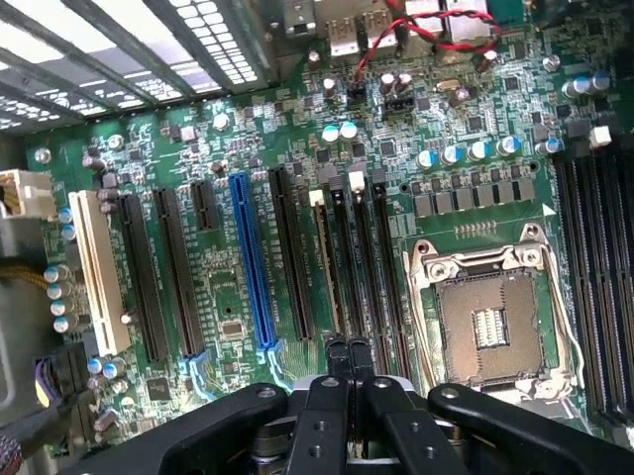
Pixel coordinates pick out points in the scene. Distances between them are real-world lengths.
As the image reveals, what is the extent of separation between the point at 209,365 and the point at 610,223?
220mm

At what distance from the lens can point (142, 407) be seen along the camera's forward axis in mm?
216

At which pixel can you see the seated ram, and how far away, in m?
(325, 267), 0.204 m

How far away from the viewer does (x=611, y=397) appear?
0.198 m

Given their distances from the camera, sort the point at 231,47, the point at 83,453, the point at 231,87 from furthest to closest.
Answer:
1. the point at 83,453
2. the point at 231,87
3. the point at 231,47

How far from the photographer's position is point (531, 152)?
19.7 centimetres

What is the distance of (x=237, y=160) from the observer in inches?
8.07

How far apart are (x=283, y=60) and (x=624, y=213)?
0.191 m

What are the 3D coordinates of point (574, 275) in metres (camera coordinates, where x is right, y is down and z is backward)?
(0.131, 0.017, -0.197)

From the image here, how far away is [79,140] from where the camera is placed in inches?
8.20

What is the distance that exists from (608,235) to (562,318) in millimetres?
48

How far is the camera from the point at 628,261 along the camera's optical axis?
0.196 metres

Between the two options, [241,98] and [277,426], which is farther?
[241,98]

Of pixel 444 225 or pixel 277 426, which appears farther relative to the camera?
pixel 444 225

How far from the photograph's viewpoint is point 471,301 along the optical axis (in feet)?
0.658

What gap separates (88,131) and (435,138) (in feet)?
0.603

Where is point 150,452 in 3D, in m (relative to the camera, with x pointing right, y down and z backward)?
(-0.033, 0.041, -0.076)

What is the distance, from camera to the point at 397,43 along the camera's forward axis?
18.3cm
